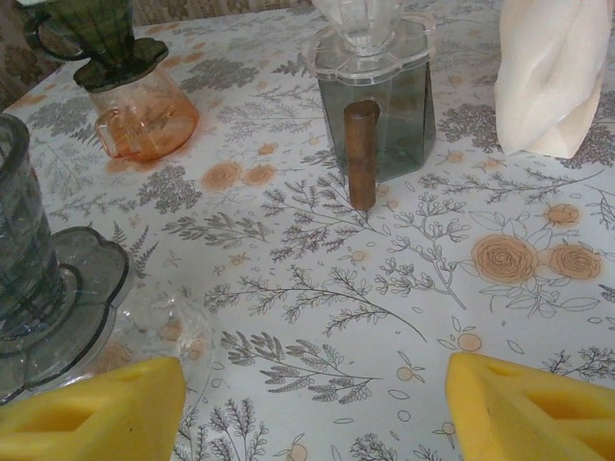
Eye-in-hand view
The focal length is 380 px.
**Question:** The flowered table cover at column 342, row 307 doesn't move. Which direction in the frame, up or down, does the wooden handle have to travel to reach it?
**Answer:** Down.

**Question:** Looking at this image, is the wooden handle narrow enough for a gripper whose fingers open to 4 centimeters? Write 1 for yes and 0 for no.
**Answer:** 1

